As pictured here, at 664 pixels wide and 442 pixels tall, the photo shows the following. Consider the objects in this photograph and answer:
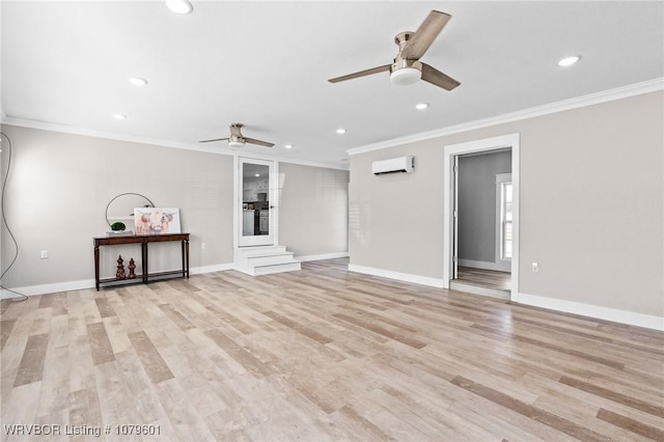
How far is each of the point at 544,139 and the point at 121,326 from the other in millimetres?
5482

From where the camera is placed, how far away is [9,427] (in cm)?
168

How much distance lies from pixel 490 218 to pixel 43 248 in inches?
319

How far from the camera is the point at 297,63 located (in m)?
2.77

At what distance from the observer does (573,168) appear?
370 cm

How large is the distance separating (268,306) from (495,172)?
545 cm

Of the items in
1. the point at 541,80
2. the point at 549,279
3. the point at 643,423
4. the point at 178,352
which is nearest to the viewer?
the point at 643,423

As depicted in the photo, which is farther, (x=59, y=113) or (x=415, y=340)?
(x=59, y=113)

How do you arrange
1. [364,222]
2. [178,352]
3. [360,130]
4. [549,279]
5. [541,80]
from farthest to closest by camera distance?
[364,222], [360,130], [549,279], [541,80], [178,352]

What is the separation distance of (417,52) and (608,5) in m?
1.24

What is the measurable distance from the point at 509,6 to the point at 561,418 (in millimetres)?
2588

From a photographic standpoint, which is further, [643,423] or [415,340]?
[415,340]

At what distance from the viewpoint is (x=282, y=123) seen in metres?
4.61

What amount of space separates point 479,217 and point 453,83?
4.91 metres

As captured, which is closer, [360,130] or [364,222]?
[360,130]

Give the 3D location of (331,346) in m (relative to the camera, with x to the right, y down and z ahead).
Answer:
(0.00, 1.14, 2.77)

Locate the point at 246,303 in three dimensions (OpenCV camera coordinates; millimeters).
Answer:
(-1154, 1112, 4094)

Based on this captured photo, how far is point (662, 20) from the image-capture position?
2.13 metres

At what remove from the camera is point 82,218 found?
193 inches

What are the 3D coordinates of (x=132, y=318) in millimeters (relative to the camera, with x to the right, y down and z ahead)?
(-2298, 1116, 3494)

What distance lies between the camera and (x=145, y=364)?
2406mm

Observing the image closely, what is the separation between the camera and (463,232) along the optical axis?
707cm

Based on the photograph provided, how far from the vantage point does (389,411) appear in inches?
72.5
